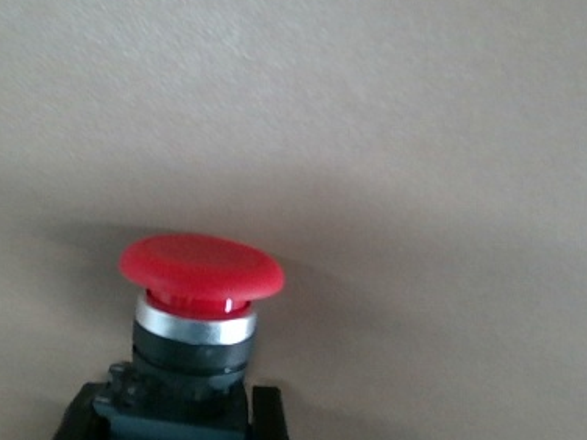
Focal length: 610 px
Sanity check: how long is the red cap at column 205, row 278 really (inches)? 1.6 in
